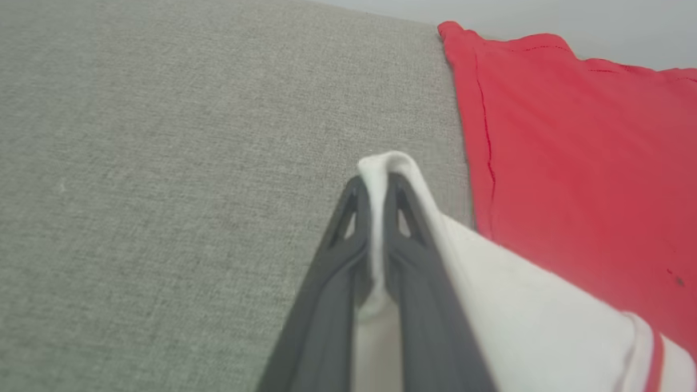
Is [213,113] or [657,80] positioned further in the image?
[657,80]

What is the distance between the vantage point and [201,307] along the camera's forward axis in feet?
0.46

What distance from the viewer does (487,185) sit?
184 mm

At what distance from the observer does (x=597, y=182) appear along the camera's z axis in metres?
0.19

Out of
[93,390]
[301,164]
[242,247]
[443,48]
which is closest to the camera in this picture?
[93,390]

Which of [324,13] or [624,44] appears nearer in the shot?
[324,13]

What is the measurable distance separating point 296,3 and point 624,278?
31.1 cm

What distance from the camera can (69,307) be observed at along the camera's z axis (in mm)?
138

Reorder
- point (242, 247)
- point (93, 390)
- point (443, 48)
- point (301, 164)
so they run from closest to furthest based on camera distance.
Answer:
point (93, 390) → point (242, 247) → point (301, 164) → point (443, 48)

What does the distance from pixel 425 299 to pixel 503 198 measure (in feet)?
0.41

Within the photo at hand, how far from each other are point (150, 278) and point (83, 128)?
3.63 inches

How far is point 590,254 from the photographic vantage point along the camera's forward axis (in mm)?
163

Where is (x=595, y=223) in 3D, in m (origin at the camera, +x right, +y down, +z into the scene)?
(0.117, 0.014, 0.175)

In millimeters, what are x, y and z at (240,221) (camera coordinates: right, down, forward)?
(-43, 10, 163)

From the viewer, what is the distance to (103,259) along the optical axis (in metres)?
0.15

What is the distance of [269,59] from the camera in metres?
0.25

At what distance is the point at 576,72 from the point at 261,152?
25.0 centimetres

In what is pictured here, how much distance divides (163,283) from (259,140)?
0.256 ft

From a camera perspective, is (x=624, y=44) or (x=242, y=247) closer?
(x=242, y=247)

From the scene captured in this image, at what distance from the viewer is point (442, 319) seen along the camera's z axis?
66mm

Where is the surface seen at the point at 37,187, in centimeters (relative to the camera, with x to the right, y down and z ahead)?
(-12.4, -0.4, 16.7)

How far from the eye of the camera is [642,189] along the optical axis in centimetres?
19.4

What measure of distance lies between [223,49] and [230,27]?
0.03 metres
